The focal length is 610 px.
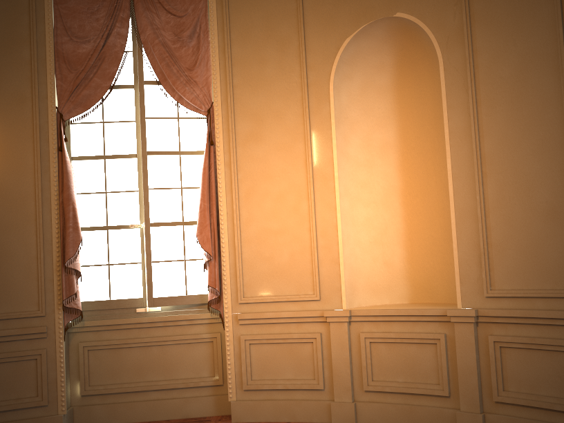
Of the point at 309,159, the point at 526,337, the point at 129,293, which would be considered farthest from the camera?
the point at 129,293

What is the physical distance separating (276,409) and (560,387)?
7.25ft

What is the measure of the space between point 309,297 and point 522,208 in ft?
5.94

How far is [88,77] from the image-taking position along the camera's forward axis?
5.26 meters

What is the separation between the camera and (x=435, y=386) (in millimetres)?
4400

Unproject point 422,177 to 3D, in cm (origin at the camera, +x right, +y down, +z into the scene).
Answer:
(116, -28, 501)

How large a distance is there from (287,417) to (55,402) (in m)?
1.87

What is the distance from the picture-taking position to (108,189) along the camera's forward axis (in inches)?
214

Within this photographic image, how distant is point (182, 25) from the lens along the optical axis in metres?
5.32

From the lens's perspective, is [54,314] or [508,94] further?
[54,314]

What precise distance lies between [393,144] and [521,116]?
1.31 m

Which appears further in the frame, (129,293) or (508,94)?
(129,293)

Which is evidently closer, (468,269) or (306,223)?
(468,269)

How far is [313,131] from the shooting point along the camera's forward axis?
5017mm

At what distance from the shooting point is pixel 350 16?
16.2ft

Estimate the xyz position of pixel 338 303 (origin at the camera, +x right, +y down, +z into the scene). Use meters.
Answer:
(0.45, 0.74, 4.85)

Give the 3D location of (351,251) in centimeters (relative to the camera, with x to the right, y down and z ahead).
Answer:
(57, 32, 496)

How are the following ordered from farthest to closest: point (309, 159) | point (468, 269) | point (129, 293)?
point (129, 293) > point (309, 159) > point (468, 269)

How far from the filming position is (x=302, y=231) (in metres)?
5.01

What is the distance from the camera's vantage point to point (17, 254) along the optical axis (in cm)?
501

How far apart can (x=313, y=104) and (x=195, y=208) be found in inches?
54.4

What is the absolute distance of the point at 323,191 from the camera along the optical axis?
4.95m

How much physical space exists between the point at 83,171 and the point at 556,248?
387 centimetres
